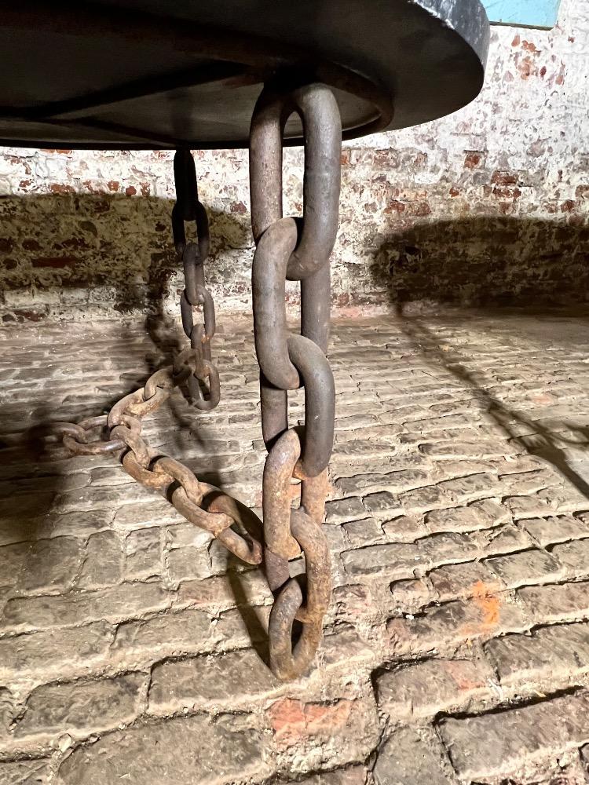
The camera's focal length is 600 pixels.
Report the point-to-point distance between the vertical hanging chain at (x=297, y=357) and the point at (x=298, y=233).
5.6 in
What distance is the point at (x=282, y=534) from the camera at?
29.9 in
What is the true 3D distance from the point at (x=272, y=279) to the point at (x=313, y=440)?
7.8 in
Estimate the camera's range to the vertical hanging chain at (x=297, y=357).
27.7 in
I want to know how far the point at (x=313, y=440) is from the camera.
28.3 in
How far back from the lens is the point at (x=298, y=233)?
27.0 in
